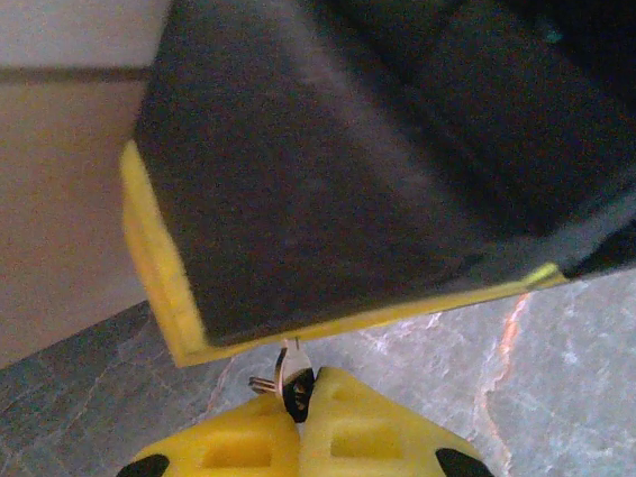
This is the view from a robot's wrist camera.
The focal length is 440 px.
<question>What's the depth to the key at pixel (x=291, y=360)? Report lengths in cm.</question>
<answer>8.4 centimeters.</answer>
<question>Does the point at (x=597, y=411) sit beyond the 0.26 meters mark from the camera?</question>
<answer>No.</answer>
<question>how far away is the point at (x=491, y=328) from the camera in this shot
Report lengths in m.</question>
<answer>0.184 meters.</answer>
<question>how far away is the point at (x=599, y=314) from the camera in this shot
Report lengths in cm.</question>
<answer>19.7 centimeters.</answer>
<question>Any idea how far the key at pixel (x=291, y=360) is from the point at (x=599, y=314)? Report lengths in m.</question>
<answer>0.171 meters.</answer>
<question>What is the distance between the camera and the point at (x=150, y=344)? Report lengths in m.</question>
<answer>0.157 meters.</answer>
